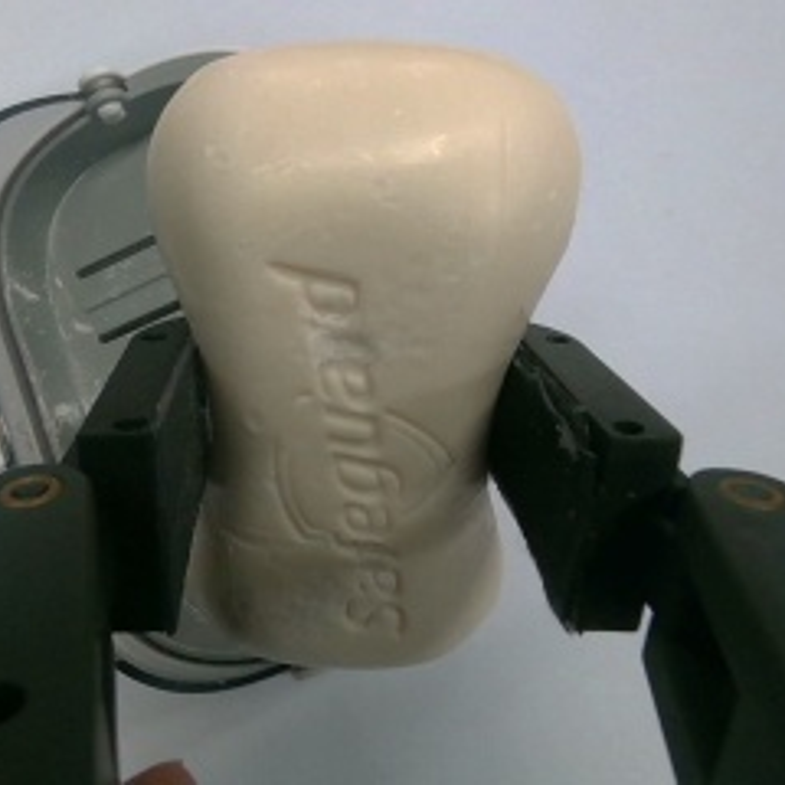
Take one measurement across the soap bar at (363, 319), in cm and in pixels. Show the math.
Real size ≈ 8.4 cm
Opposite edges: (363, 44), (363, 665)
Size in the image = 665 - 44 = 621 px
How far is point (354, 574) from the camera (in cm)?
9.9
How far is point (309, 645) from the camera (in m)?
0.10
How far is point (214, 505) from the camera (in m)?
0.10
